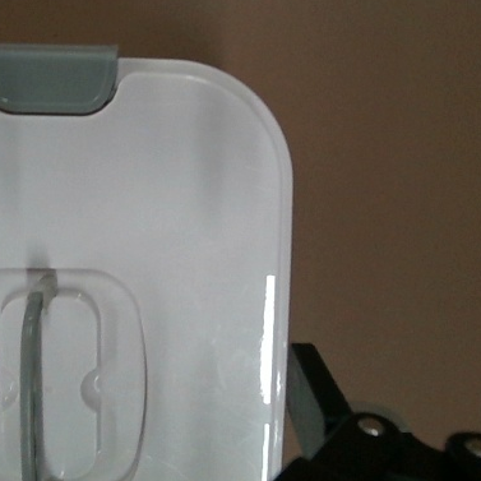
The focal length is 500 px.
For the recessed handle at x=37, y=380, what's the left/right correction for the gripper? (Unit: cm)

My estimate is 5.7 centimeters left.

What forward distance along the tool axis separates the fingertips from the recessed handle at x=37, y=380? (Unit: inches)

Roughly 2.9 inches ahead of the tips.

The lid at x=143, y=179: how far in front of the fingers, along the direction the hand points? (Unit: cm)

That'd be 7.6 centimeters.

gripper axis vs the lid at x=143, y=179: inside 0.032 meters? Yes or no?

No.

